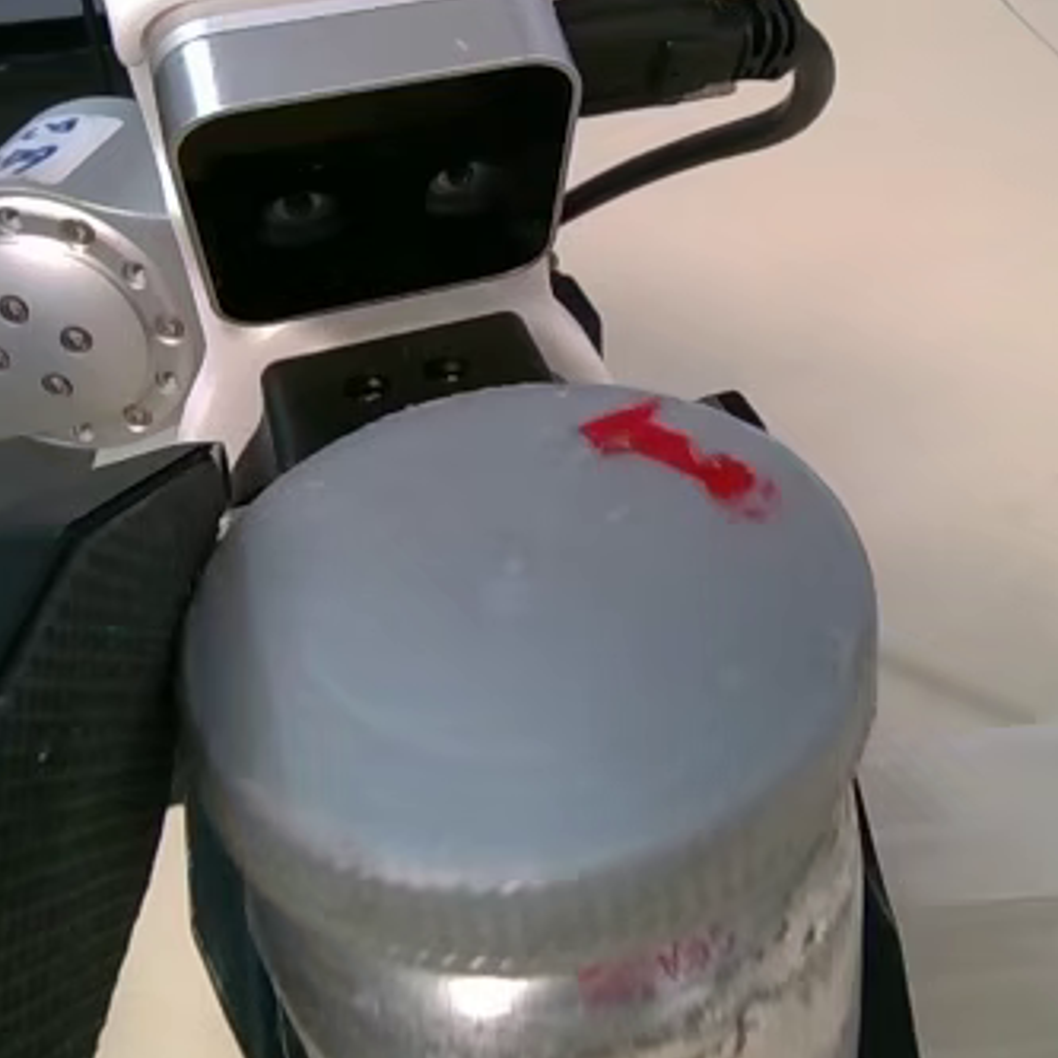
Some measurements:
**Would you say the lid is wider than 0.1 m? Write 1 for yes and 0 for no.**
0

